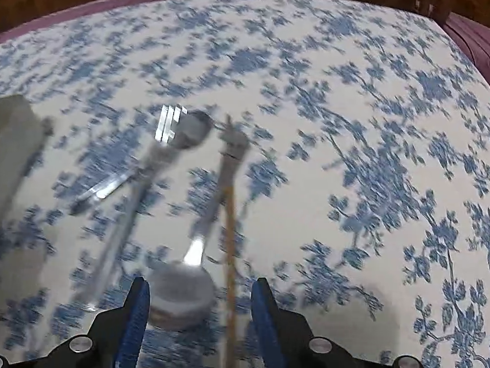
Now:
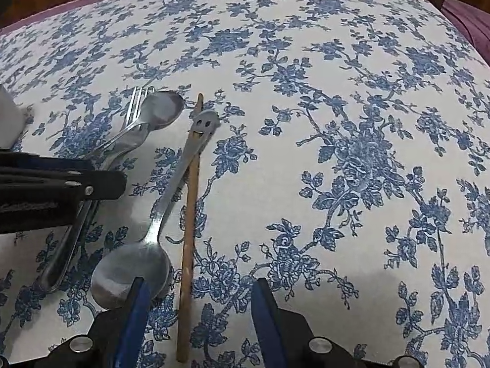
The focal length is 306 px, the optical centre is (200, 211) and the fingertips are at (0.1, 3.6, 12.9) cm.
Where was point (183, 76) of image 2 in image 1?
[208, 95]
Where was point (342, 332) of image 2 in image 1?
[368, 341]
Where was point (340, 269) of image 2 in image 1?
[366, 286]
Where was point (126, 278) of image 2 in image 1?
[174, 298]
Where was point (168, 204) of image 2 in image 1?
[208, 225]
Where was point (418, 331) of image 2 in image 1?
[433, 338]
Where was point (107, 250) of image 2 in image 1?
[147, 269]
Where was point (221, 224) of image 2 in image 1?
[259, 245]
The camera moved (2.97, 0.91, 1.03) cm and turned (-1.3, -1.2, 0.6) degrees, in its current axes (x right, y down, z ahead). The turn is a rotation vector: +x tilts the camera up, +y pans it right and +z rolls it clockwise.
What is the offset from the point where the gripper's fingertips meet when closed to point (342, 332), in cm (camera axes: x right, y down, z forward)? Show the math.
Match in image 1: (368, 341)
Lens distortion: too large to triangulate
Estimated depth ≈ 13.6 cm
Right of the camera ≈ 7.3 cm
Down from the camera ≈ 6.2 cm
Offset = (right, down, depth) − fingertips = (7.3, 6.2, 13.6) − (0.1, 3.6, 12.9) = (7.2, 2.6, 0.7) cm
Would the fingertips close on that exact spot? no
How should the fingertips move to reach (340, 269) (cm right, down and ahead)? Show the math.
Match in image 1: (366, 286)
Lens distortion: too large to triangulate
Estimated depth ≈ 15.4 cm
Right of the camera ≈ 7.7 cm
Down from the camera ≈ 3.2 cm
Offset = (right, down, depth) − fingertips = (7.7, 3.2, 15.4) − (0.1, 3.6, 12.9) = (7.6, -0.4, 2.5) cm
Would the fingertips close on that exact spot? no
